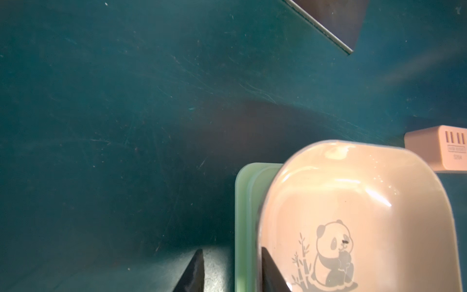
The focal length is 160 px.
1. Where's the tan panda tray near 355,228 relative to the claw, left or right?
right
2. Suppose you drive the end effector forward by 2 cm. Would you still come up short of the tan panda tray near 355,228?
yes
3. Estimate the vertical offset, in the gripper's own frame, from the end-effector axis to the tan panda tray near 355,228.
3.1 cm down
